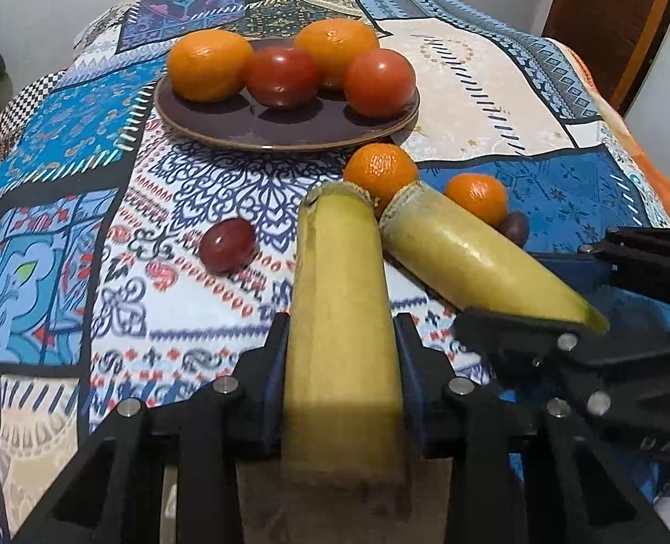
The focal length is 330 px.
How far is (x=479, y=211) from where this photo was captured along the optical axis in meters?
0.146

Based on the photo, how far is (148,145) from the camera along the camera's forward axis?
18.4 cm

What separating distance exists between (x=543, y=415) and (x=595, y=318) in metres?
0.076

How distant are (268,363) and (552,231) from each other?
17.2 centimetres

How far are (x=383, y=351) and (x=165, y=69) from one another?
355mm

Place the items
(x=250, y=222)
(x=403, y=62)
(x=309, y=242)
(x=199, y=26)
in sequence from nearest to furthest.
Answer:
1. (x=309, y=242)
2. (x=250, y=222)
3. (x=403, y=62)
4. (x=199, y=26)

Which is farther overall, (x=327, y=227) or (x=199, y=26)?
(x=199, y=26)

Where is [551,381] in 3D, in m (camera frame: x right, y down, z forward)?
(0.069, 0.037, 0.086)

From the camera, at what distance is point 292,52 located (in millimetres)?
171

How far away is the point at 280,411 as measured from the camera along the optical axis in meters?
0.082

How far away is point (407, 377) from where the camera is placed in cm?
8.6

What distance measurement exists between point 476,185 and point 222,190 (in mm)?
129

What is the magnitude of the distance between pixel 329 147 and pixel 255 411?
132mm

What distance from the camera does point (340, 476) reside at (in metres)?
0.067

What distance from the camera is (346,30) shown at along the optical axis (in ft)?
0.618

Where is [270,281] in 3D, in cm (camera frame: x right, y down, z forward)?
(-2.6, 0.4, 13.3)

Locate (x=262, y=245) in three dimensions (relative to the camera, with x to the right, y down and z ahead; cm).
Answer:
(-3.3, -1.2, 14.5)

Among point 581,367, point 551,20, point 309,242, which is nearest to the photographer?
point 581,367

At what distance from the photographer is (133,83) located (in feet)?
0.849

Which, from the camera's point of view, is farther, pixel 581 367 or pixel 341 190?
pixel 341 190

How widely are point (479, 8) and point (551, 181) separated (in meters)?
1.909

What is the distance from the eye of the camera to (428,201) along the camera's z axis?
13.5cm

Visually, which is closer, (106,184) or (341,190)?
(341,190)
